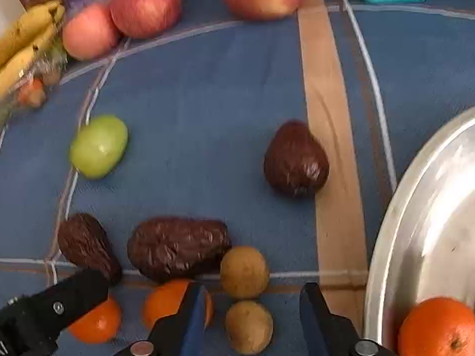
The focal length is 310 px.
I'm wondering whether the small brown fruit is less wide than 10 millimeters. (yes/no)
Answer: No.
Which object, the blue plaid worktop or the small brown fruit, has more distance to the camera?
Answer: The blue plaid worktop.
